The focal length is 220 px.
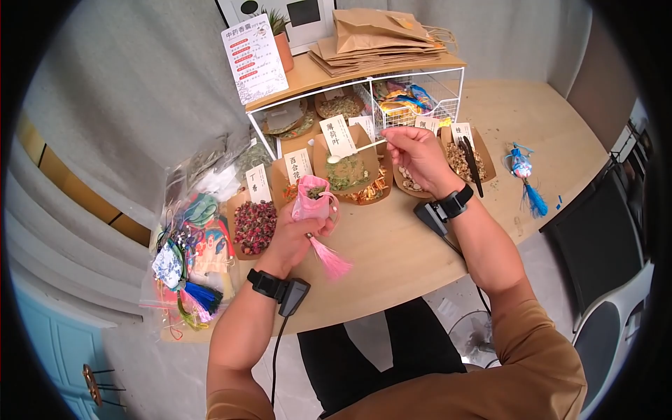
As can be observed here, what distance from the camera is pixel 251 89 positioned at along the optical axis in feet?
1.15

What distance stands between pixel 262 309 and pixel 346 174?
0.30 metres

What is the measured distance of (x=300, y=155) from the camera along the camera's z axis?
1.565 feet

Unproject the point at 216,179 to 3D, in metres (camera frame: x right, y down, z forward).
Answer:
(-0.313, -0.080, 0.516)

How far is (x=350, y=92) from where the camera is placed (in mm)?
566

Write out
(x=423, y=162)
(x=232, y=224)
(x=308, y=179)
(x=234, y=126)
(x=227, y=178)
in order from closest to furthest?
(x=423, y=162) → (x=308, y=179) → (x=232, y=224) → (x=227, y=178) → (x=234, y=126)

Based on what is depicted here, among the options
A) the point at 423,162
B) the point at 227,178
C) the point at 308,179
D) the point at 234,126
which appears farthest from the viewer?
the point at 234,126

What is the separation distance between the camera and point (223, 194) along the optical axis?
491 millimetres

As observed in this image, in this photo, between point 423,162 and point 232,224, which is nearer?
point 423,162

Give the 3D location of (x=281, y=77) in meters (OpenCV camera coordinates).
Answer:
(-0.098, -0.251, 0.346)

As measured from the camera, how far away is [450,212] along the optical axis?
30.8 centimetres

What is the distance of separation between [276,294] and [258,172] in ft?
0.88

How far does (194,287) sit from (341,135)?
45.2 centimetres

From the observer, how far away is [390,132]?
1.054 ft

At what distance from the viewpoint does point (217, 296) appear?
35.7cm

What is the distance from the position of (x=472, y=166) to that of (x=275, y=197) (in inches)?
17.01

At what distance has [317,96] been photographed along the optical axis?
22.69 inches

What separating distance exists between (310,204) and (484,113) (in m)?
0.62

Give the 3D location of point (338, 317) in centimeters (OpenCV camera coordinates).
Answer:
(1.0, 19.1, 34.4)

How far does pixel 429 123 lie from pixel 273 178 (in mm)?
373

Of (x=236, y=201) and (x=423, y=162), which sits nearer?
(x=423, y=162)

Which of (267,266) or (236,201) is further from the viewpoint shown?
(236,201)

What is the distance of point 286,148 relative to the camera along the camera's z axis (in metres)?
0.51
